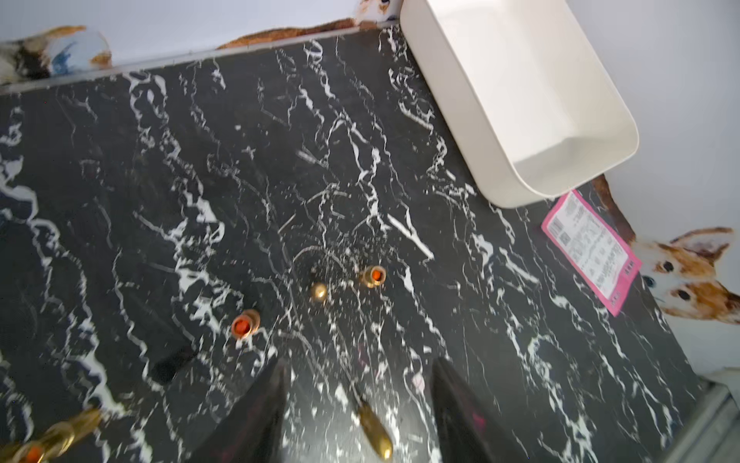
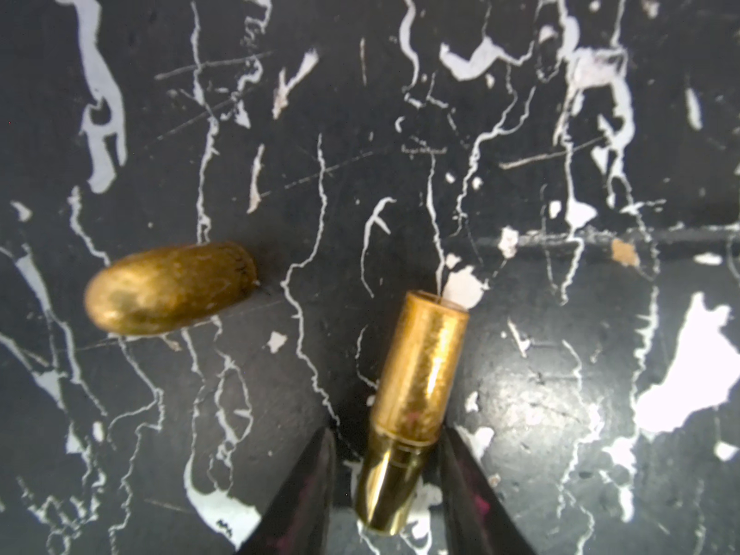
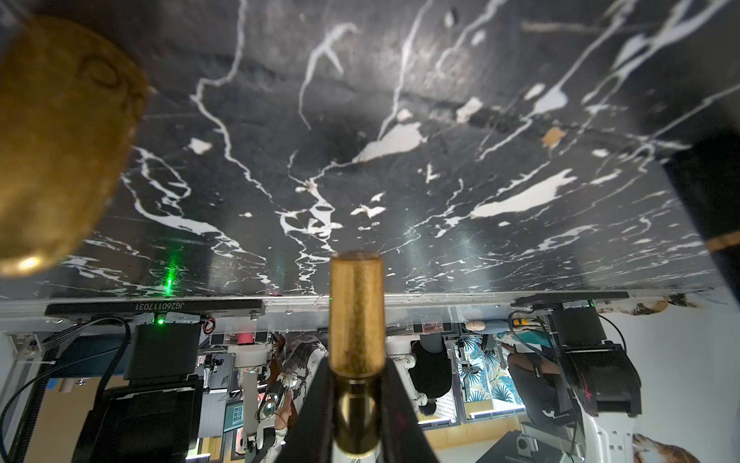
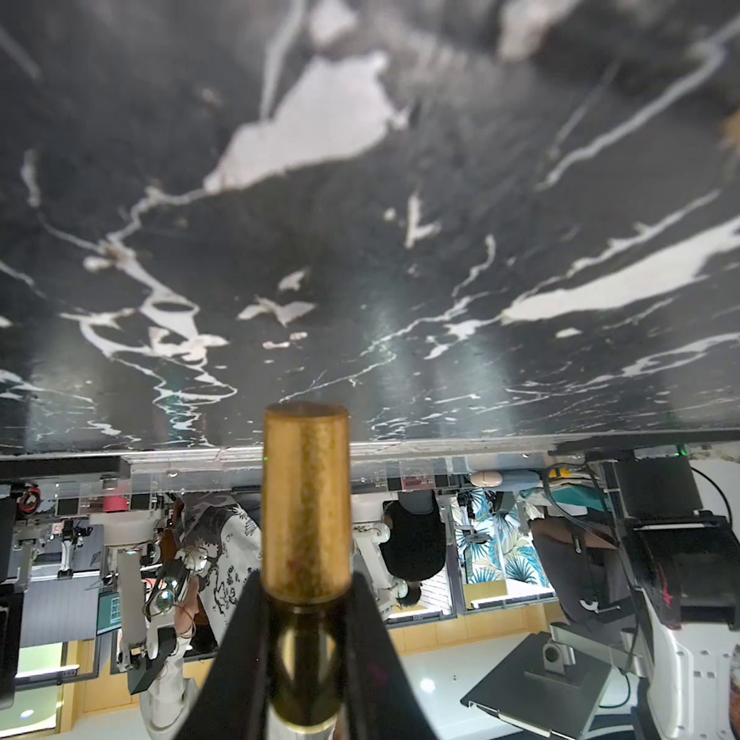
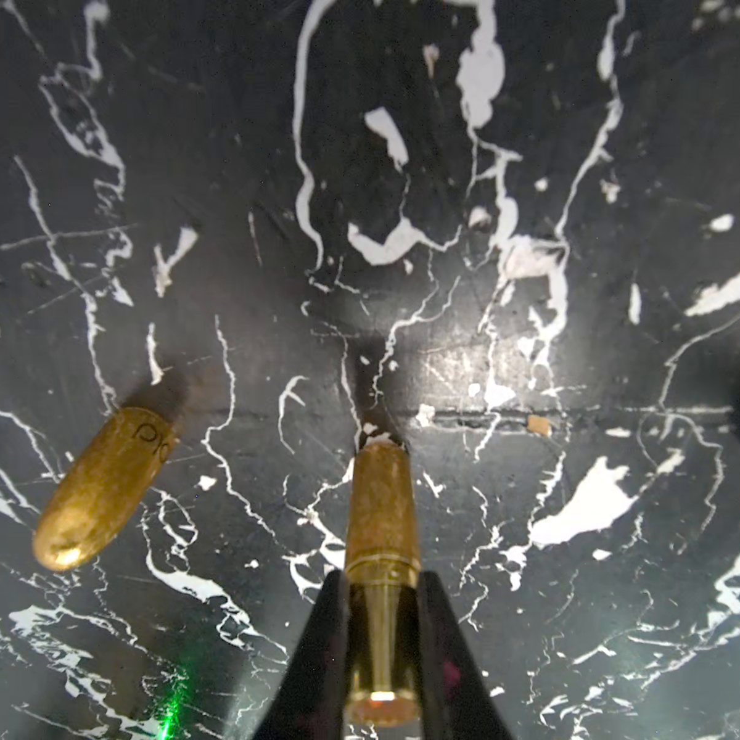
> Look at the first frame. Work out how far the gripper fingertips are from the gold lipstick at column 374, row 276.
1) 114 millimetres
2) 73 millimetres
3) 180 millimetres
3) 180 millimetres
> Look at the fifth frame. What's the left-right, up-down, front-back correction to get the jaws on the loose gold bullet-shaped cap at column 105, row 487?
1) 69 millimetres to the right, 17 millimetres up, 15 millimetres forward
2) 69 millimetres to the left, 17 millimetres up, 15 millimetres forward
2) 69 millimetres to the left, 17 millimetres up, 15 millimetres forward
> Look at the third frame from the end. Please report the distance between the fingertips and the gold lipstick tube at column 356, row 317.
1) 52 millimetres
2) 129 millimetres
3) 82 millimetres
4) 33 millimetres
4) 33 millimetres
